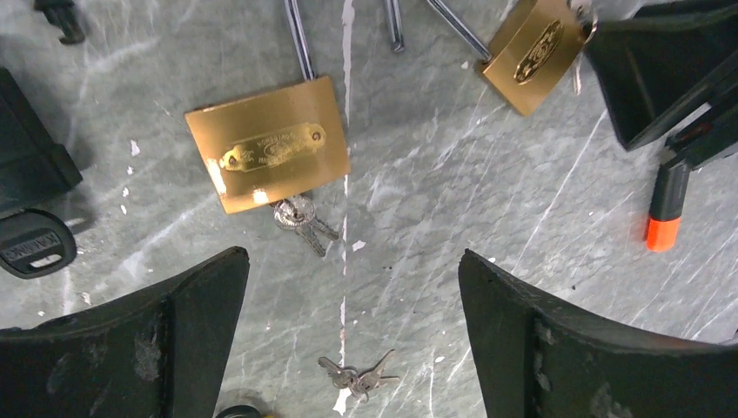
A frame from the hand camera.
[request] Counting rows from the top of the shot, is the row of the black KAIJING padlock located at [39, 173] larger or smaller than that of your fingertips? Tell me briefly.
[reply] The row number is smaller for the black KAIJING padlock located at [39, 173].
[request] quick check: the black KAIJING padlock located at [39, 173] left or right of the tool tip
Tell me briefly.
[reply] left
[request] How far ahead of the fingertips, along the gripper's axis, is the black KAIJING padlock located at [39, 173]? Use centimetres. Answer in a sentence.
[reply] That'd be 1.6 cm.
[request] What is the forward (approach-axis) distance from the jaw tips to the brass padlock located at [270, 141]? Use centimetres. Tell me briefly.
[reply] 5.2 cm more.
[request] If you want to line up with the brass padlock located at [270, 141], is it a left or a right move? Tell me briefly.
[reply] Left, no doubt.
